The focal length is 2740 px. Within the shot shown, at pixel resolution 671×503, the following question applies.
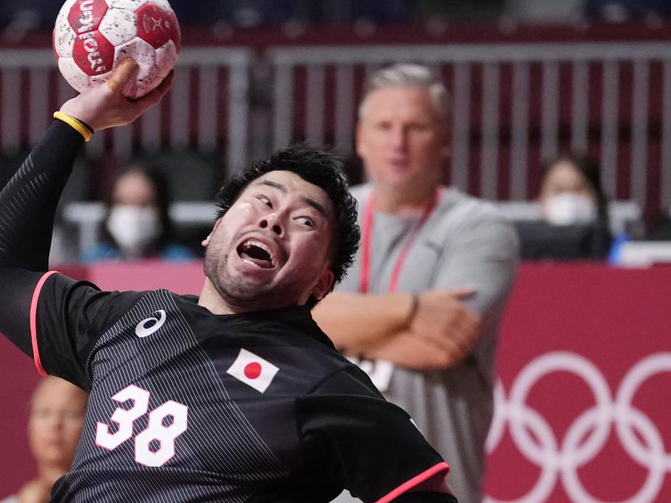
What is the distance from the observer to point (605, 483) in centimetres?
1067

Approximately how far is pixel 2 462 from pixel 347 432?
20.3ft

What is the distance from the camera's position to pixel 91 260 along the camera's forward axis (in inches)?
550

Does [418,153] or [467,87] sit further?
[467,87]

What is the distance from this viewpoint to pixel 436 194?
8.62m

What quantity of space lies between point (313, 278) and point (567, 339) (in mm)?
5098

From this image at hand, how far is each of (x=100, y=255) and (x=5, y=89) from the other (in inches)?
305

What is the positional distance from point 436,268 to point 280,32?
41.6 ft

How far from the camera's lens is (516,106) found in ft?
65.8

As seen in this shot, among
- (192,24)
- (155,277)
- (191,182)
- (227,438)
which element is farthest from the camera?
(192,24)

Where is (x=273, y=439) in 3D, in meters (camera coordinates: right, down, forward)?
(-0.12, 0.37, 5.37)

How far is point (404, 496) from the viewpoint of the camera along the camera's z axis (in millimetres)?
5057

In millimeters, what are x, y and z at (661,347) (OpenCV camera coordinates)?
(1281, 375, 10752)

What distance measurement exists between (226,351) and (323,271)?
42 cm

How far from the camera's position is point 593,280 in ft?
35.9

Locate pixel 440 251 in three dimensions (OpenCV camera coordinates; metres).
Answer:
(0.32, 0.00, 8.39)

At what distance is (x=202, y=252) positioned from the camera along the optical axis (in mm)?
15761

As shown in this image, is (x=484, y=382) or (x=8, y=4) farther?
(x=8, y=4)

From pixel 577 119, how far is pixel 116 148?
372cm

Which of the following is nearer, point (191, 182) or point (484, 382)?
point (484, 382)

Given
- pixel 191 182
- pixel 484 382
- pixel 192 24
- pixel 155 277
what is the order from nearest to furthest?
pixel 484 382, pixel 155 277, pixel 191 182, pixel 192 24

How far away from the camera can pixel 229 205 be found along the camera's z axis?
630cm

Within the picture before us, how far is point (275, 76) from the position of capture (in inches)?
795
